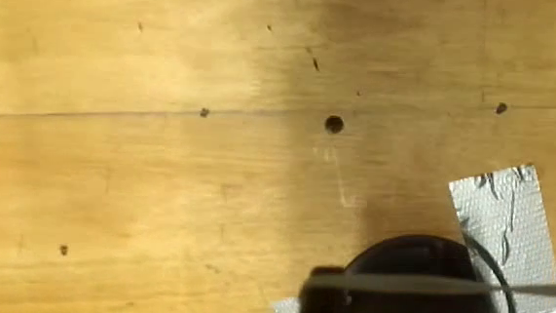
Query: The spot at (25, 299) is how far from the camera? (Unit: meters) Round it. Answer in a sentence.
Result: The spot at (25, 299) has a depth from the camera of 0.43 meters.
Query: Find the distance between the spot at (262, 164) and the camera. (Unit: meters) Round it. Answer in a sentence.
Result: The spot at (262, 164) lies at roughly 0.40 meters from the camera.
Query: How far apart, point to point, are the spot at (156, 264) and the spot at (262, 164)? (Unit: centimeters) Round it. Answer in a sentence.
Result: The vector from the spot at (156, 264) to the spot at (262, 164) has a length of 8 centimeters.
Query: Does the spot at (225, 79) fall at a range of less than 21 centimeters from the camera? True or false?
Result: False.
